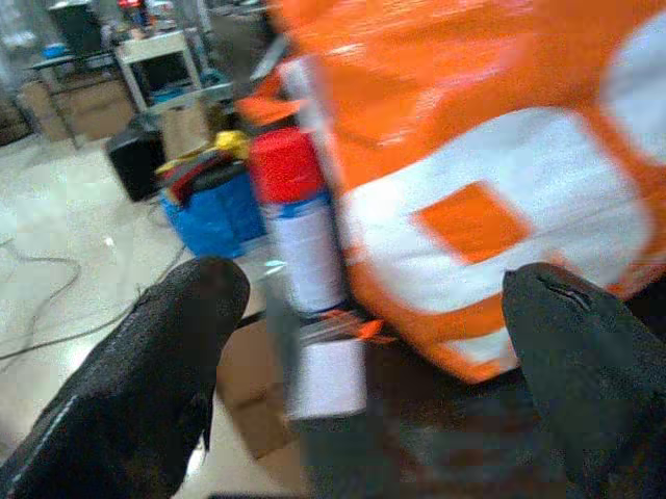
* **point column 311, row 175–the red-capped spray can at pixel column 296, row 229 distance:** 52 millimeters.
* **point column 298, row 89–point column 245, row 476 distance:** 816 millimeters.
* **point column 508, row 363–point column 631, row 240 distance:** 127 millimeters.
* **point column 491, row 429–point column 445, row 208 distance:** 177 millimeters.
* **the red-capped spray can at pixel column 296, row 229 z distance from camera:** 365 millimeters.
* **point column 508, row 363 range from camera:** 326 millimeters.
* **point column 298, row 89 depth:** 256 millimeters.
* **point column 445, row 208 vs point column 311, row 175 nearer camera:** Point column 445, row 208.
